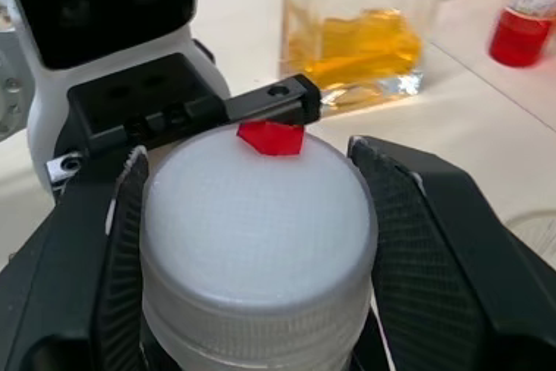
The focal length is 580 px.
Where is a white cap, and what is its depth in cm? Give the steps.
Location: (258, 250)
Edge pixels: (141, 251), (369, 273)
Size in the image = √((369 - 141)² + (273 - 251)²) = 229 px
True size ≈ 3.3 cm
Depth = focal length × true size / size in the image = 580 × 3.3 / 229 = 8.4 cm
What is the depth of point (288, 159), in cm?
9.6
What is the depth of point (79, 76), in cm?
14.5
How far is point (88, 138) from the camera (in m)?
0.138
